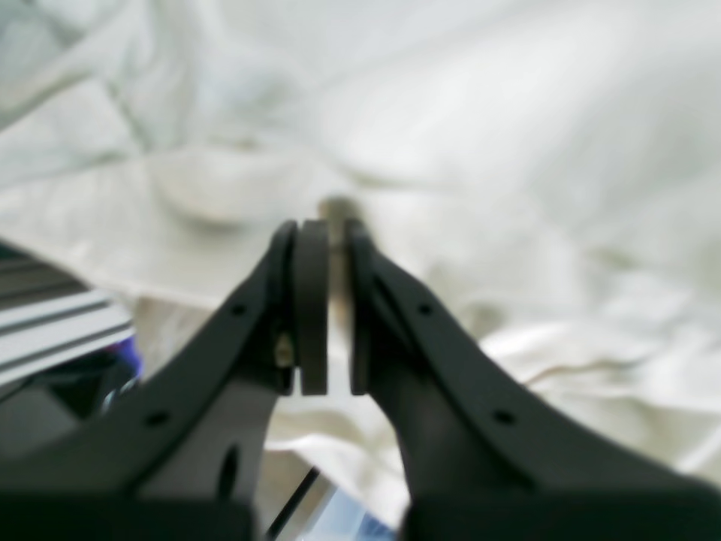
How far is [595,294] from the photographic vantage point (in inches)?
5.03

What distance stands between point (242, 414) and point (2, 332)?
0.856ft

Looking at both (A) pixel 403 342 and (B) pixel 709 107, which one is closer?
(A) pixel 403 342

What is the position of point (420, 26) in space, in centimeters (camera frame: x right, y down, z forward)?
(2.0, -8.2, 14.0)

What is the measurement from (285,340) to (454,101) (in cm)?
9.9

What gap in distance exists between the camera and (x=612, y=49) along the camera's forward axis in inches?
5.04

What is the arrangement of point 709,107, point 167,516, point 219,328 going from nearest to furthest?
point 167,516 → point 219,328 → point 709,107

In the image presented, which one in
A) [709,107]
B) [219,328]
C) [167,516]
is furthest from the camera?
[709,107]

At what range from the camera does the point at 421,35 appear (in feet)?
0.462

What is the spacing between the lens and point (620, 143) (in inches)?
5.15

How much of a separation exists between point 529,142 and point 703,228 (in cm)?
5.5

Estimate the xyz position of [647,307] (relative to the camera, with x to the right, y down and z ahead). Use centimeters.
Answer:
(8.7, 1.1, 13.1)

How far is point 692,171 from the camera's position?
0.414 feet

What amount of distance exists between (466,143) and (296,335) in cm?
8.9

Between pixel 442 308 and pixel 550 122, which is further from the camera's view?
pixel 550 122

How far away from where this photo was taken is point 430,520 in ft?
0.133

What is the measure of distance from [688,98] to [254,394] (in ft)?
0.473

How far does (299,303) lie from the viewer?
9.4 cm

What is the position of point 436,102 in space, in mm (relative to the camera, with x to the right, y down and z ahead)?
(25, -57, 142)

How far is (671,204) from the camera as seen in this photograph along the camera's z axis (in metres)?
0.128

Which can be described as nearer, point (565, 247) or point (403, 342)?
point (403, 342)

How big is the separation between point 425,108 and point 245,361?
0.107 metres

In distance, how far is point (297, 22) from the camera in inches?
5.88
